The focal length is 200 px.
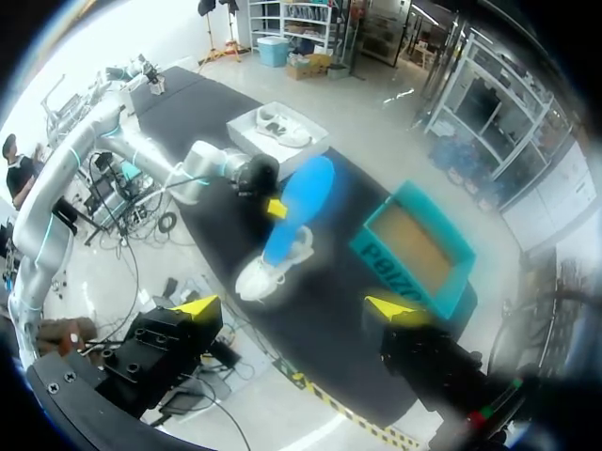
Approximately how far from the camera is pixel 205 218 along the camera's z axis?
68.8cm

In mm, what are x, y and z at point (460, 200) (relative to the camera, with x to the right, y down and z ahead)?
(1962, -322, 1729)

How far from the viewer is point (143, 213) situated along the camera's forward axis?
4.923ft

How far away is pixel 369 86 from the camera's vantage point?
2631mm

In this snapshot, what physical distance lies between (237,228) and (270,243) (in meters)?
0.288

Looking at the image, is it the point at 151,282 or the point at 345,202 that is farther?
the point at 151,282

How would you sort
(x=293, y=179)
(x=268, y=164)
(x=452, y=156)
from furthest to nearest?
(x=452, y=156), (x=268, y=164), (x=293, y=179)

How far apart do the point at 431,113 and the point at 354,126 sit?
50.57 inches

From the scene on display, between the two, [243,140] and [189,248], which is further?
[189,248]

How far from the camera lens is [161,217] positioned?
1.517 meters

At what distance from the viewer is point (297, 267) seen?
0.627 m

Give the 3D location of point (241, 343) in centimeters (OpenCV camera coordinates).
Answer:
(-33.7, 72.9, 106.7)

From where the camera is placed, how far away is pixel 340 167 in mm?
797

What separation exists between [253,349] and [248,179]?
1086 mm

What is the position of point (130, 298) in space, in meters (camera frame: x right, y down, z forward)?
(-1.432, 0.615, 1.203)

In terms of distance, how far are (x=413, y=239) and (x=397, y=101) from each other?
3077 millimetres

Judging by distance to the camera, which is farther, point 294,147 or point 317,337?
point 294,147

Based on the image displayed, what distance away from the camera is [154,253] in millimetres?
1388

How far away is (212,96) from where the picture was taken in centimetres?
106.4

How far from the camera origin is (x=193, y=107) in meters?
1.013

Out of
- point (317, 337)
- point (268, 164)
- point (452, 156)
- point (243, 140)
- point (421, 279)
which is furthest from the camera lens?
point (452, 156)

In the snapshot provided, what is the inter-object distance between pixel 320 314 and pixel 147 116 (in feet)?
5.658

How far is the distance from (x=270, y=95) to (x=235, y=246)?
2.606 meters
